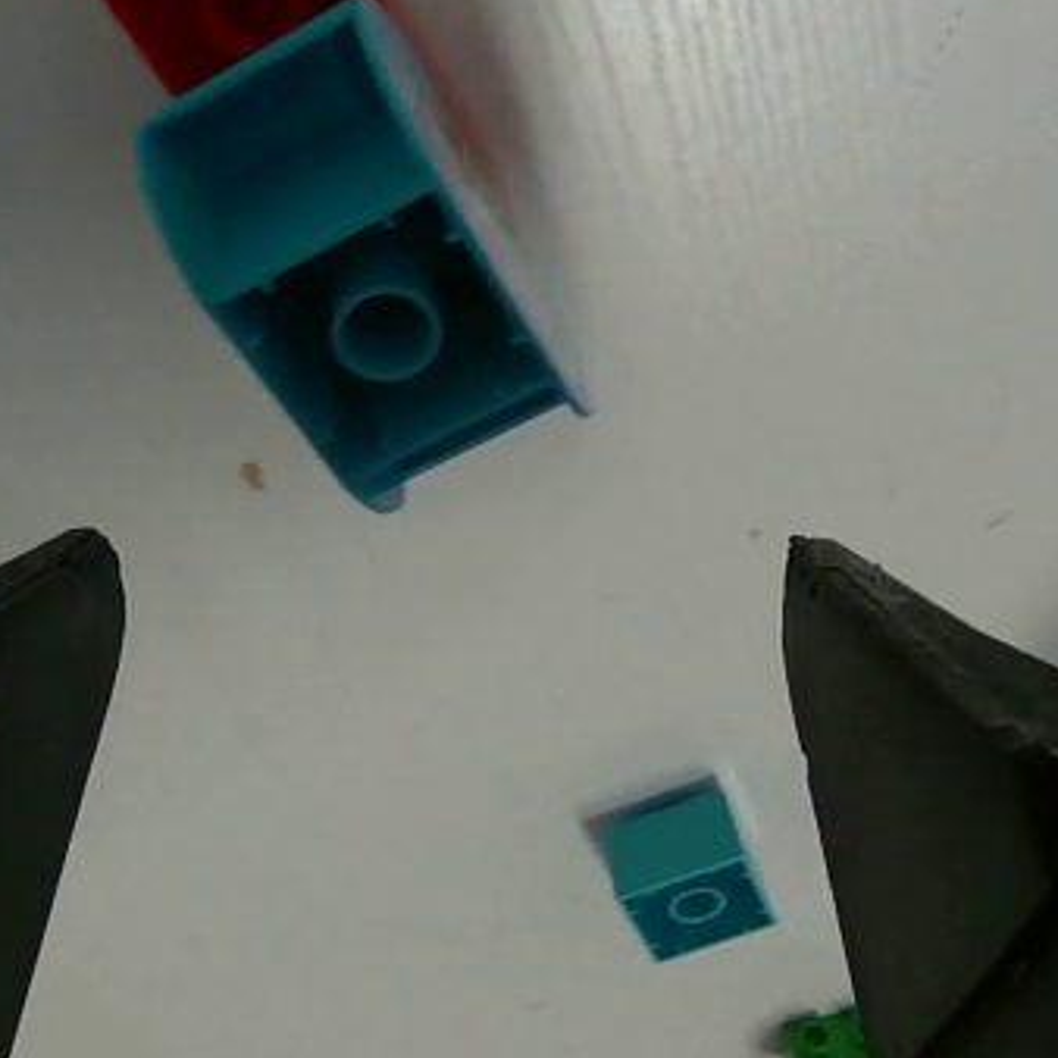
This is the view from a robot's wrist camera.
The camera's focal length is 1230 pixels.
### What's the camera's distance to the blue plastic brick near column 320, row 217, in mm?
Around 142 mm.

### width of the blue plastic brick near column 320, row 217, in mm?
My estimate is 33 mm.

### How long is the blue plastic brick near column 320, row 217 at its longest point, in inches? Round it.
About 2 in.

